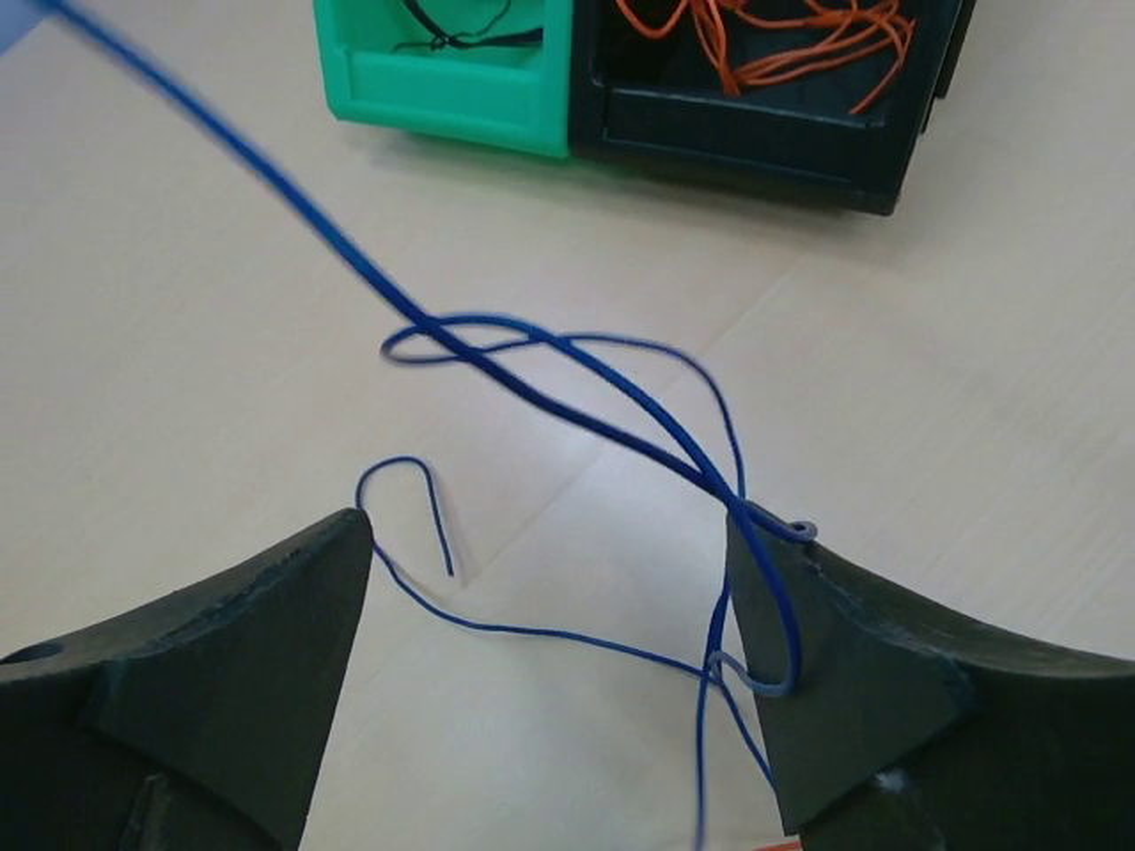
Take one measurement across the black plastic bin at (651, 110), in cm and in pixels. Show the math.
Actual size ≈ 12.0 cm
Edges: (570, 107), (930, 107)
Size in the image = 930 - 570 = 360 px
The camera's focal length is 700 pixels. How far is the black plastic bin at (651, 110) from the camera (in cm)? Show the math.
Distance from the camera = focal length · actual size / size in the image = 700 · 12.0 / 360 = 23.3 cm
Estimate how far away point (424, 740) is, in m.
0.23
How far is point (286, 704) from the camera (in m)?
0.11
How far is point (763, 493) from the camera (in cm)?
23.2
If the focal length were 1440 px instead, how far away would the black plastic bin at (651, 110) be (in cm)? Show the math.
Distance from the camera = focal length · actual size / size in the image = 1440 · 12.0 / 360 = 48.0 cm
